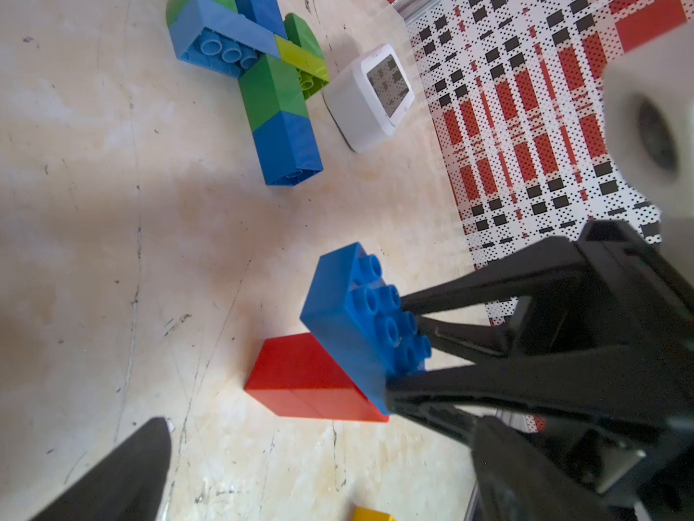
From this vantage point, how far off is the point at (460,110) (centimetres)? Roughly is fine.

~68 cm

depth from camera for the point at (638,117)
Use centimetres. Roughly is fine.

~7 cm

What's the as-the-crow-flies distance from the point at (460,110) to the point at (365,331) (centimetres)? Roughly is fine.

~68 cm

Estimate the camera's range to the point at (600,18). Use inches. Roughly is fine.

~22 in

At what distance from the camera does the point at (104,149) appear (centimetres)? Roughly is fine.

~15 cm

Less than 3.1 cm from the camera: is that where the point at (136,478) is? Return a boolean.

false

